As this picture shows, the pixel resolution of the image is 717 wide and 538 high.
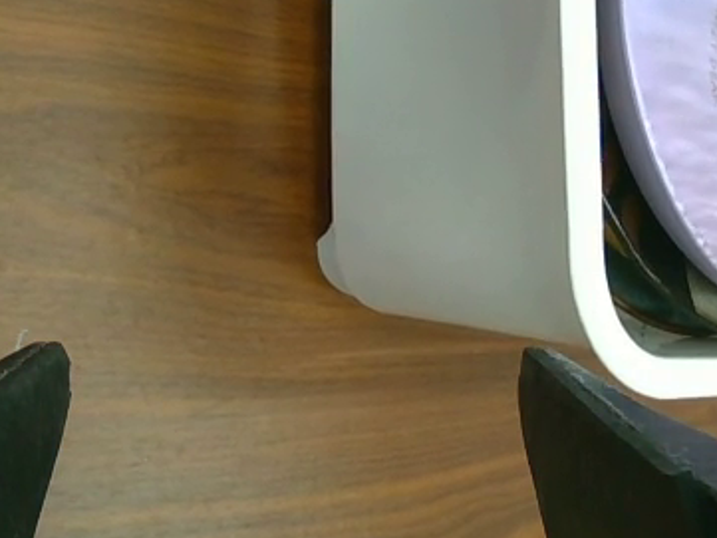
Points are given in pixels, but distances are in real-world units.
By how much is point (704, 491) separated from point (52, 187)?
26.0 centimetres

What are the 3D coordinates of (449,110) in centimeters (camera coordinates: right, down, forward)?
(3.0, -5.3, 25.8)

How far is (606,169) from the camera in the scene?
242mm

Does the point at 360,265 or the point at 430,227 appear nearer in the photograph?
the point at 430,227

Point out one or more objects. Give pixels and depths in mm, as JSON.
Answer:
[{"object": "bin", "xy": [451, 48], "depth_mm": 257}]

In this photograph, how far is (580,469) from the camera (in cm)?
11.5

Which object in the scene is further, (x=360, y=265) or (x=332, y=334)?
(x=332, y=334)

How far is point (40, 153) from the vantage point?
28.4 cm

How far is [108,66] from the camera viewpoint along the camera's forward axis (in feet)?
0.983

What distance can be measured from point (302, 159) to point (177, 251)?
74 mm

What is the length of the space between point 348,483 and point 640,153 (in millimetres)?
206

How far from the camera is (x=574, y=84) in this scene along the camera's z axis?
8.11 inches

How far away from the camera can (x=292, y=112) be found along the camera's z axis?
350 mm

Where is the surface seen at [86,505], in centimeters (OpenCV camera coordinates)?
(-10.3, 8.9, 29.1)

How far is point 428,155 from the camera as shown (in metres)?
0.270

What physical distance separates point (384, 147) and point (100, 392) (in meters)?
0.143

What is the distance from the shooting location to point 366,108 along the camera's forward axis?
0.308 metres

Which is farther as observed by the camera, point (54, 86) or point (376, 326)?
point (376, 326)
